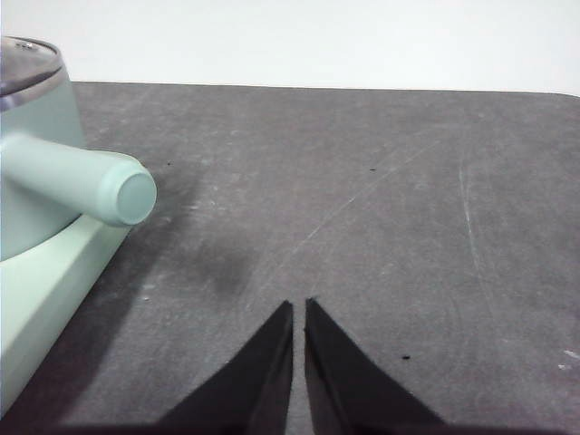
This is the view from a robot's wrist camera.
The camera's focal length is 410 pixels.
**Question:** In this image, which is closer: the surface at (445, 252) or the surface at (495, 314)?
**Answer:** the surface at (495, 314)

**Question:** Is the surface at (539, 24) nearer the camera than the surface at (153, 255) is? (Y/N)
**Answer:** N

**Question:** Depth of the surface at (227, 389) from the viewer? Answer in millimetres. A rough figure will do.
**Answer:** approx. 76 mm

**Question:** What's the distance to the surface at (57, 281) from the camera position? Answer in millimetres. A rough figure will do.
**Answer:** approx. 221 mm

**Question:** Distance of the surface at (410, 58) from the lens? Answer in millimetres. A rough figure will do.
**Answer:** approx. 647 mm

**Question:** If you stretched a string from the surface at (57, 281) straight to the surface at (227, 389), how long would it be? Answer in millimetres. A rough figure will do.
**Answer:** approx. 185 mm

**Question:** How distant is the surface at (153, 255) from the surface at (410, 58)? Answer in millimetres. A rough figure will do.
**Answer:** approx. 518 mm

